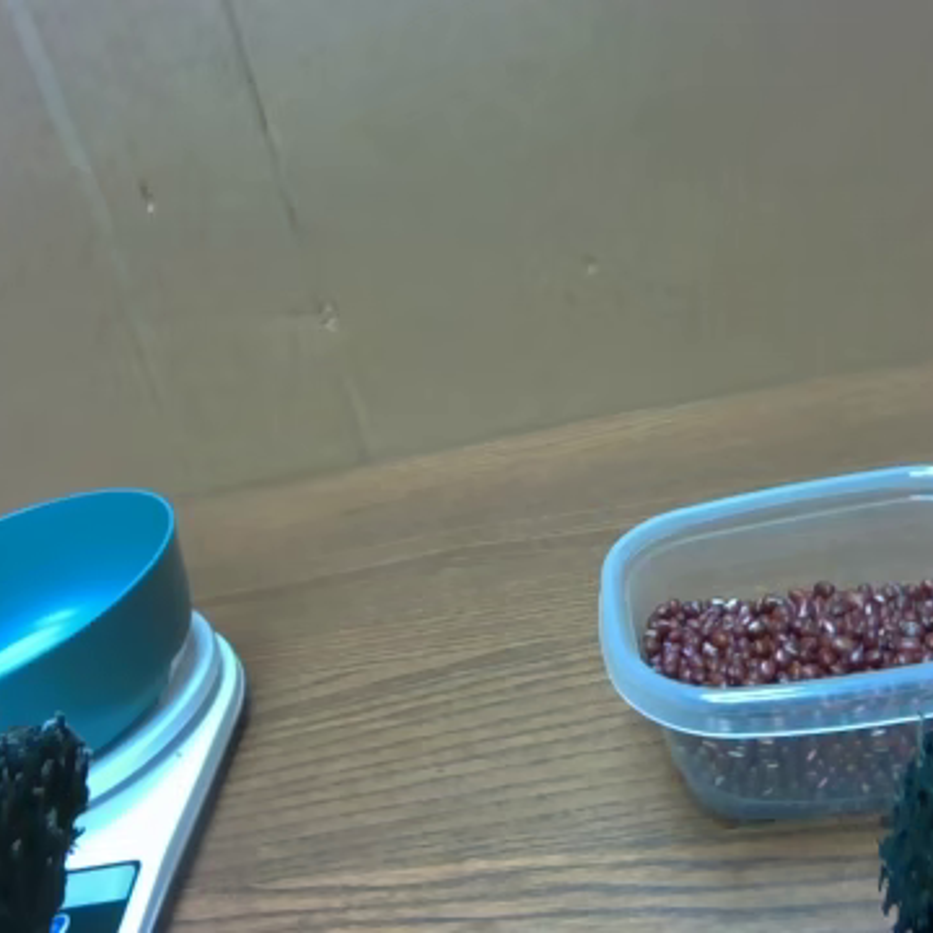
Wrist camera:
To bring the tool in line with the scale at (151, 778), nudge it left.
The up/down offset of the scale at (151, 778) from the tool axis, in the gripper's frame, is 19 centimetres down.
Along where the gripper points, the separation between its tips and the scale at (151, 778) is 19 centimetres.
